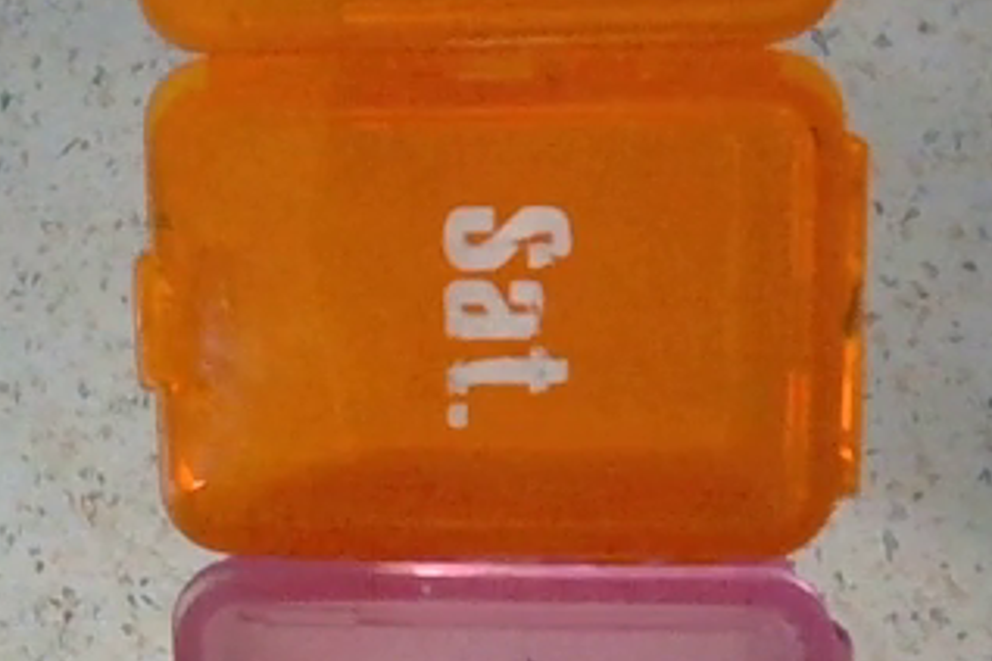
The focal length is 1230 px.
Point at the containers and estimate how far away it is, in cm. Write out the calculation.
Location: (494, 250)
Opposite edges: (138, 305), (859, 305)
Span in the image = 859 - 138 = 721 px
Physical span: about 4.0 cm
Depth = focal length * physical span / span in the image = 1230 * 4.0 / 721 = 6.8 cm
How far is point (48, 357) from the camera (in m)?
0.266
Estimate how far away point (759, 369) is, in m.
0.066
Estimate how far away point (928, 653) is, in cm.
18.8
